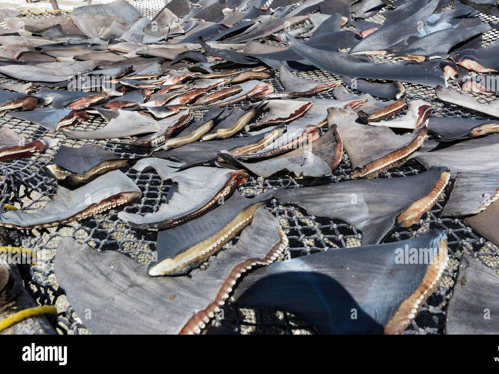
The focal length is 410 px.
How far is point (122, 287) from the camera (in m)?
0.505
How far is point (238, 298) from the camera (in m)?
0.505
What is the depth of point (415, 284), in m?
0.487
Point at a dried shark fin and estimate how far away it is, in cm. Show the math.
Pixel: (163, 293)
Edges: (69, 299), (282, 249)
Size in the image = √((282 - 69)² + (299 - 249)²) = 219 px
Physical size ≈ 27.0 cm
Depth = focal length × physical size / size in the image = 410 × 27.0 / 219 = 50.5 cm
